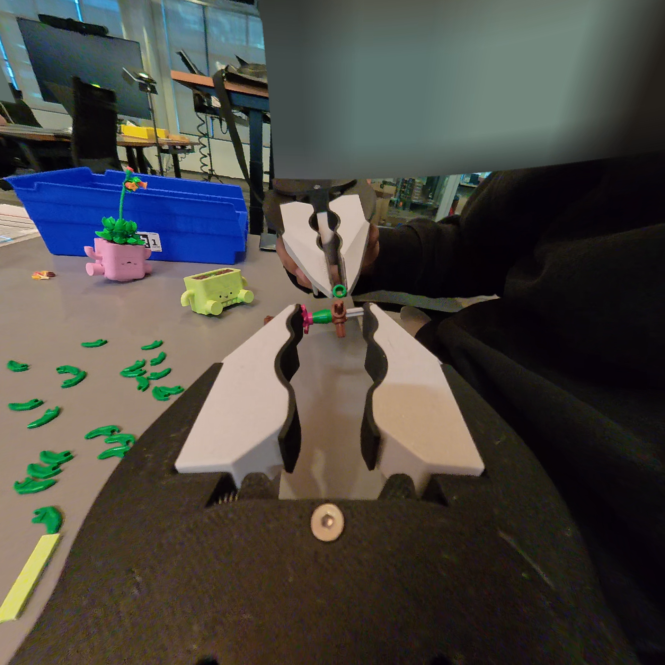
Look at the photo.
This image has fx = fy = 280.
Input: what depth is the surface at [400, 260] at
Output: Maybe 36cm.
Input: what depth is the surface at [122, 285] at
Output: Maybe 38cm.
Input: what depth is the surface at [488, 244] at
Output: Maybe 34cm.
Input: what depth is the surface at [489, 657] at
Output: Maybe 4cm.
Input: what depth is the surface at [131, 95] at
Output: Maybe 433cm.
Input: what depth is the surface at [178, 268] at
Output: Maybe 45cm.
